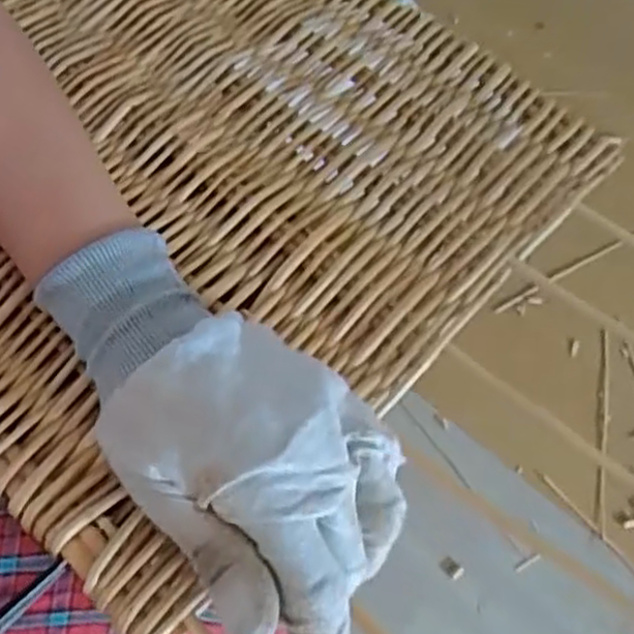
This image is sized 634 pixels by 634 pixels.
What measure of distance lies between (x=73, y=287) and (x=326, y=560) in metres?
0.14

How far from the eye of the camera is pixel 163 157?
15.19 inches

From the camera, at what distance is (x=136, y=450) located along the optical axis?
27.3 centimetres

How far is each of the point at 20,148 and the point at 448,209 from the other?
21.8 cm

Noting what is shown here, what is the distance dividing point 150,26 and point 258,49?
0.07 metres

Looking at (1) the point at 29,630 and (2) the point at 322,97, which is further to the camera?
(2) the point at 322,97

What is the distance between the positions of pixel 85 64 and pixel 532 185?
0.832ft

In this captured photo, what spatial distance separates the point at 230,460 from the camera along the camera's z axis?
0.875 feet

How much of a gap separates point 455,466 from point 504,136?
0.46 m

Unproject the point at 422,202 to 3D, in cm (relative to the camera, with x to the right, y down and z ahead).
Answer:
(5.0, -6.1, 40.2)

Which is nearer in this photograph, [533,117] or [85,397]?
[85,397]

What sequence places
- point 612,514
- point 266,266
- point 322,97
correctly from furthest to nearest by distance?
point 612,514, point 322,97, point 266,266

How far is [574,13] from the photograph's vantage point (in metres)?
0.95

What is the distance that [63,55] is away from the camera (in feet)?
1.33

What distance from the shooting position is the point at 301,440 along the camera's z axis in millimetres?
277

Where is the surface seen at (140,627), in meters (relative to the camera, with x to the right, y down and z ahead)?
(-0.069, 0.116, 0.290)

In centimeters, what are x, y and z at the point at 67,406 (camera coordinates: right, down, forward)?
(-11.3, 4.1, 32.9)

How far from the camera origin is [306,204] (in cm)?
38.8

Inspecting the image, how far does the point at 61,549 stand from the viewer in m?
0.29

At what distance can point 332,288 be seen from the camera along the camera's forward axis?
371 millimetres

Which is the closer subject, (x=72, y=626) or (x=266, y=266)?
(x=72, y=626)

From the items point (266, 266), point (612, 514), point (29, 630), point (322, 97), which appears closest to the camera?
point (29, 630)

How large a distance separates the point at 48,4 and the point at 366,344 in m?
0.28
